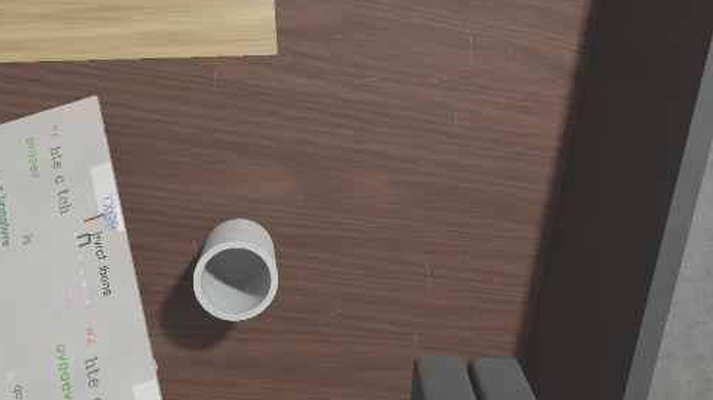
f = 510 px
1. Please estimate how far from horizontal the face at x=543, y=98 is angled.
Roughly 0 degrees
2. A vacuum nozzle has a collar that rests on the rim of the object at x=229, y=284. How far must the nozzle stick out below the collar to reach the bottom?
Roughly 7.3 cm
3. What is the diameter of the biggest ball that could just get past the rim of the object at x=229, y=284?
Roughly 5.0 cm
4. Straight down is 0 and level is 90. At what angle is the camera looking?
Roughly 15 degrees
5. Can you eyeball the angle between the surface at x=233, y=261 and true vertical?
Roughly 90 degrees
